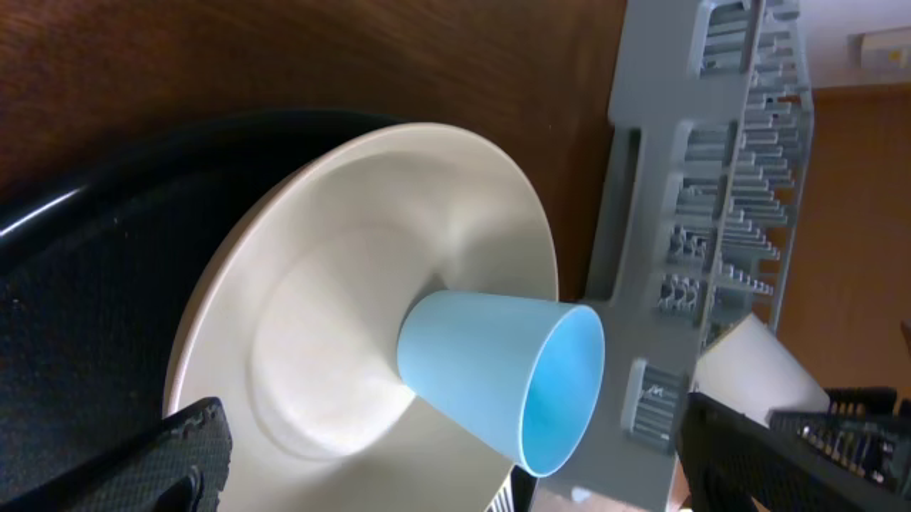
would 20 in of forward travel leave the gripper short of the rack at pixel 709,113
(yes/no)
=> No
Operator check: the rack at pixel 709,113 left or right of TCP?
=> Right
